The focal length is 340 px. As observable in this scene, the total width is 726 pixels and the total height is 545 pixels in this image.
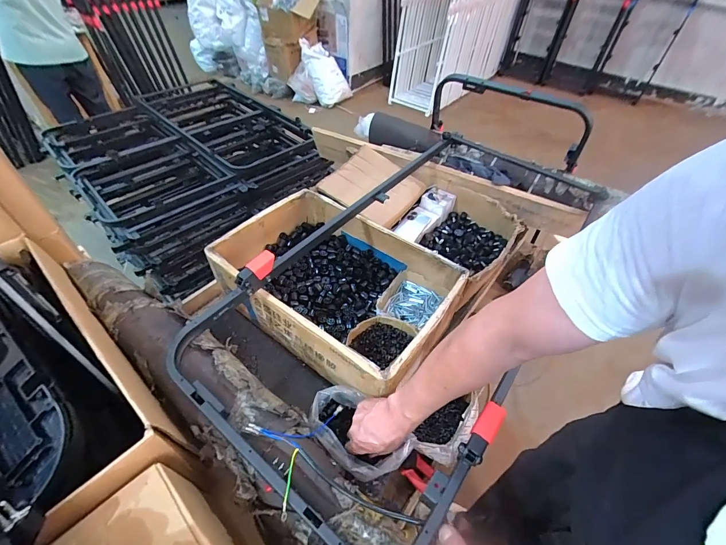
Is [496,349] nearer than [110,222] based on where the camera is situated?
Yes

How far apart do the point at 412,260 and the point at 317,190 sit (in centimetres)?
39.0

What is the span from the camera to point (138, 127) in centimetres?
224.3

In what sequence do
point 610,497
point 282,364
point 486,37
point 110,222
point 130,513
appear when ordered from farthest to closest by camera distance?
point 486,37
point 110,222
point 282,364
point 130,513
point 610,497

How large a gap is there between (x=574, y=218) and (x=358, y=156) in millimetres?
677

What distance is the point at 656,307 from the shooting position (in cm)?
27.2

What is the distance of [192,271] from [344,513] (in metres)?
1.34

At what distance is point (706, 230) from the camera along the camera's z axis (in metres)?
0.22

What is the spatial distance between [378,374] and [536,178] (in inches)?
30.64

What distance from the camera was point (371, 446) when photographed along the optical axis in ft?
1.86

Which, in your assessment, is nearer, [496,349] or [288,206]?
[496,349]

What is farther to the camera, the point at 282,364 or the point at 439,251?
the point at 439,251

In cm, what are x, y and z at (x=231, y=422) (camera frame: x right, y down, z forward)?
(-19.9, 22.7, 51.7)

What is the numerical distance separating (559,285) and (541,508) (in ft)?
1.33

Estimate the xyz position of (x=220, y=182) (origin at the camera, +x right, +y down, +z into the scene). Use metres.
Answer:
(-0.626, -0.397, 1.500)

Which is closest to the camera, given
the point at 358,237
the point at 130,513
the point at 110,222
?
the point at 130,513

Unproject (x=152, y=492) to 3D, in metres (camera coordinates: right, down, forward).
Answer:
(-0.249, 0.261, 0.404)

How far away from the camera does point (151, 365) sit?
583mm

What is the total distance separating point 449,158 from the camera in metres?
1.13

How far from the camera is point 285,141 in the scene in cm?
207.9

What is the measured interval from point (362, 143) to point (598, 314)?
1.03 meters

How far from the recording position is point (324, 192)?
40.55 inches

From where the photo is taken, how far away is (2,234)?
64.6cm
